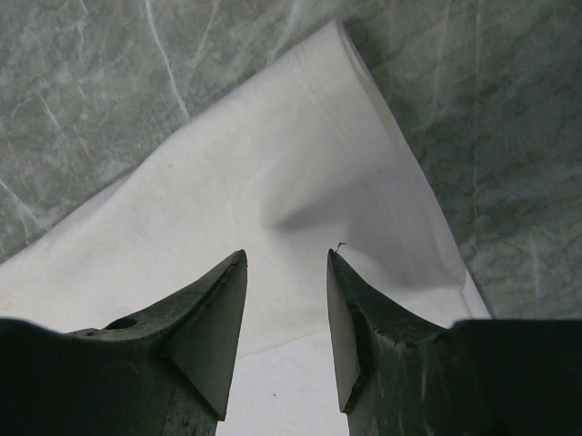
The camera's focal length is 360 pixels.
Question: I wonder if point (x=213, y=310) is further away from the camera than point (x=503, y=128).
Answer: No.

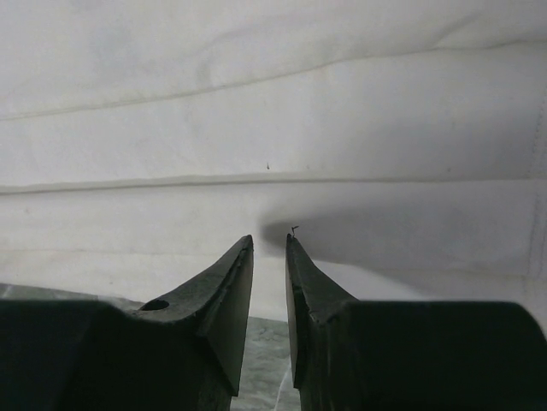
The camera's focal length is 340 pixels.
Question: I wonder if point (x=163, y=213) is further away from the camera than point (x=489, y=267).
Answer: Yes.

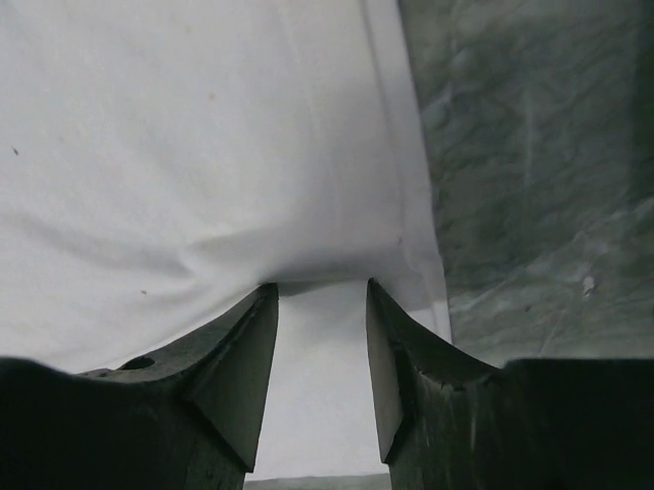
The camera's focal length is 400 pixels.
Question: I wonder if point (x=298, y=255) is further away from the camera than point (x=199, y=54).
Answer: Yes.

